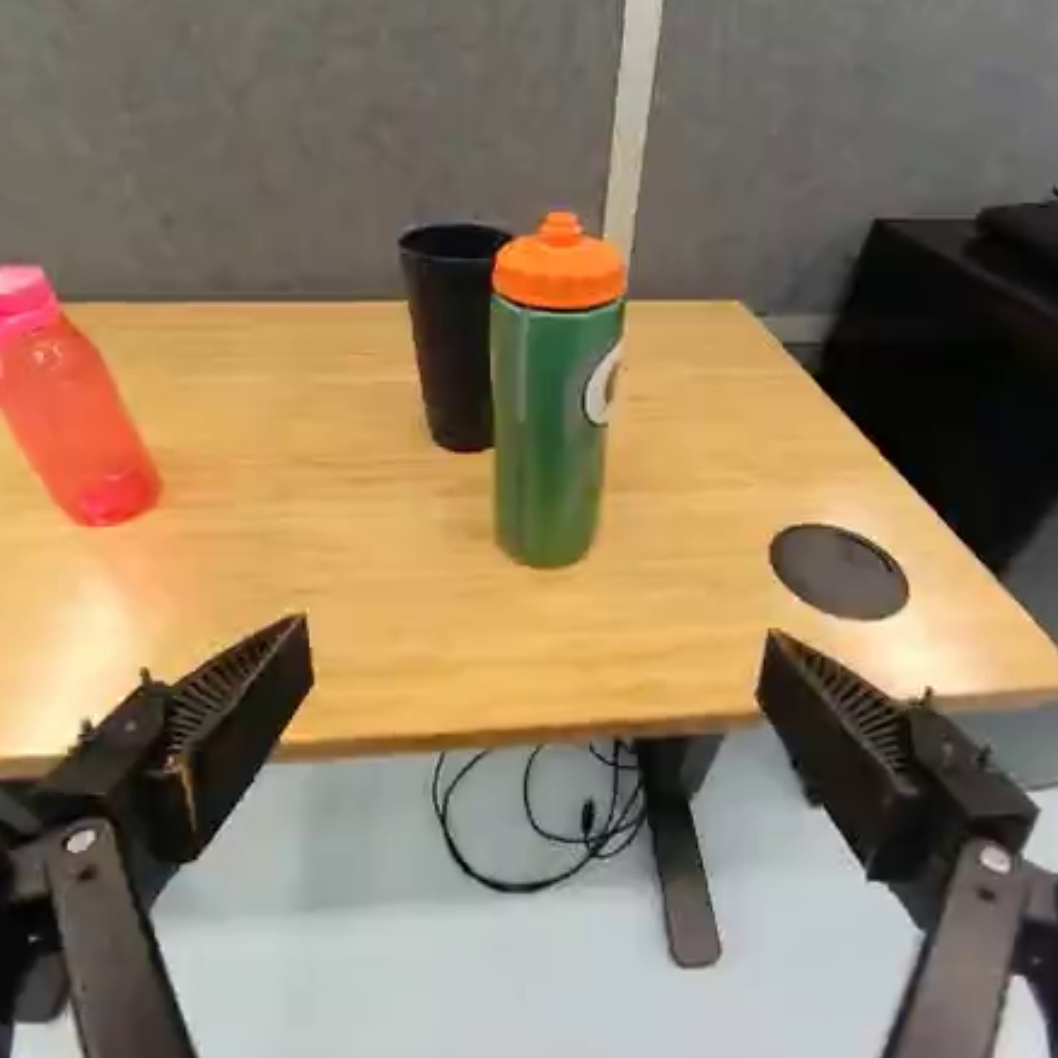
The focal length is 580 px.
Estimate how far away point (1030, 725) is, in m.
0.79
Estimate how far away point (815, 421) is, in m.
0.55
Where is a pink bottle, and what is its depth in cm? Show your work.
Position in the image: (73, 416)
Edges: (10, 431), (100, 354)
Size in the image = sqrt((100 - 10)^2 + (431 - 354)^2) = 118 px
Actual size: about 7.1 cm
Distance from the camera = focal length * actual size / size in the image = 580 * 7.1 / 118 = 34.9 cm
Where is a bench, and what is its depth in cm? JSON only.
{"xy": [344, 641], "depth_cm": 34.5}
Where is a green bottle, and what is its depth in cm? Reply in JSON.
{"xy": [551, 440], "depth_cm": 32.8}
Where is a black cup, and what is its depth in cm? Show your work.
Position in the image: (450, 339)
Edges: (435, 443), (456, 224)
Size in the image = sqrt((456 - 435)^2 + (443 - 224)^2) = 220 px
Actual size: about 17.1 cm
Distance from the camera = focal length * actual size / size in the image = 580 * 17.1 / 220 = 45.1 cm
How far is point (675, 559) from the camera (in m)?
0.41
